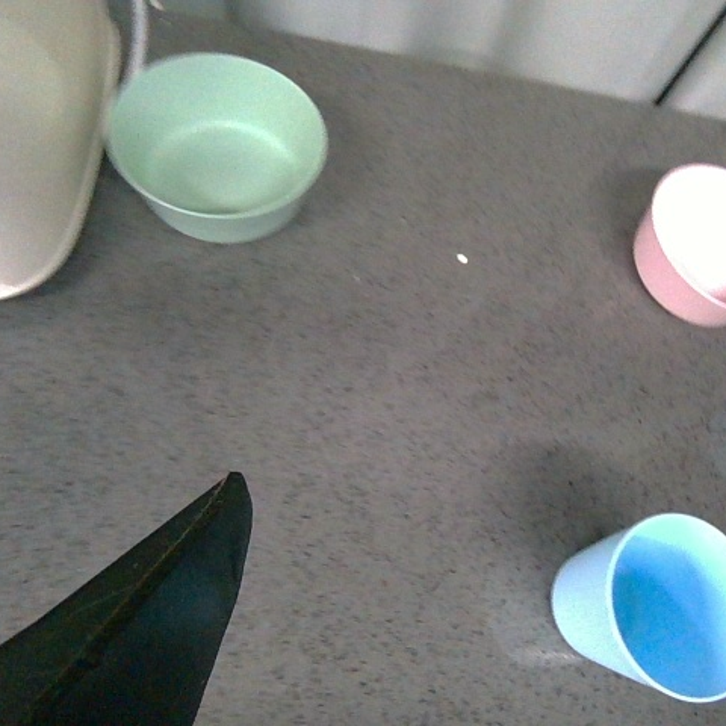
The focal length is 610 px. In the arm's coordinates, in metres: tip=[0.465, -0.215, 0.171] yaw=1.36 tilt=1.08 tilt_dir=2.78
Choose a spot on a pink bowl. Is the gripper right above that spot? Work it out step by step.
Pink bowl: pixel (719, 245)
Spot straight below the gripper: (310, 644)
Error right in the picture ≈ 0.261 m
Error up in the picture ≈ 0.275 m
Picture right, in the arm's axes = (cos(yaw), sin(yaw)) = (cos(1.36), sin(1.36)) = (0.209, 0.978)
Picture up, in the arm's axes = (-sin(yaw), cos(yaw)) = (-0.978, 0.209)
Move = error right × picture right + error up × picture up = 0.261 × (0.209, 0.978) + 0.275 × (-0.978, 0.209) = (-0.214, 0.313) m
Goal = tip + move = (0.465, -0.215) + (-0.214, 0.313) = (0.251, 0.098) m
Length of the move = √((-0.214)² + 0.313²) = 0.379 m
Lined up (within 0.02 m)? 0.379 ≥ 0.02, so no
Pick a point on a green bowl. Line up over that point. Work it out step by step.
Green bowl: pixel (217, 145)
Spot straight below the gripper: (310, 644)
Error right in the picture ≈ -0.096 m
Error up in the picture ≈ 0.283 m
Picture right, in the arm's axes = (cos(yaw), sin(yaw)) = (cos(1.36), sin(1.36)) = (0.209, 0.978)
Picture up, in the arm's axes = (-sin(yaw), cos(yaw)) = (-0.978, 0.209)
Move = error right × picture right + error up × picture up = -0.096 × (0.209, 0.978) + 0.283 × (-0.978, 0.209) = (-0.297, -0.035) m
Goal = tip + move = (0.465, -0.215) + (-0.297, -0.035) = (0.168, -0.250) m
Length of the move = √((-0.297)² + (-0.035)²) = 0.299 m
Lined up before the move (within 0.02 m)? 0.299 ≥ 0.02, so no
